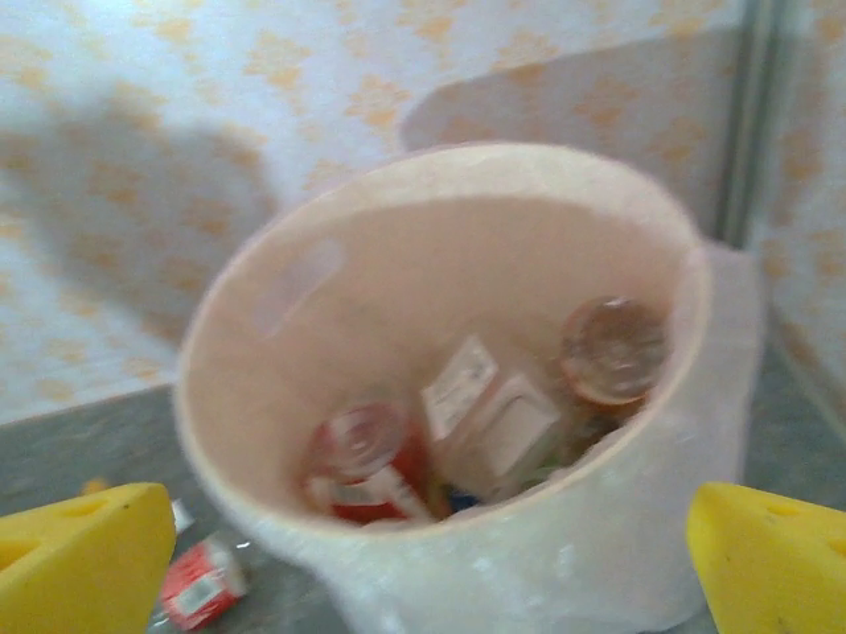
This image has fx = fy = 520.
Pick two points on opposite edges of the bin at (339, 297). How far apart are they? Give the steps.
True size ≈ 25.6 cm
Edges: (177, 388), (748, 388)
Size in pixels = 748 - 177 = 571 px
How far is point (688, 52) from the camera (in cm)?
47.5
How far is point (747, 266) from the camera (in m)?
0.221
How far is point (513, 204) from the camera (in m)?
0.345
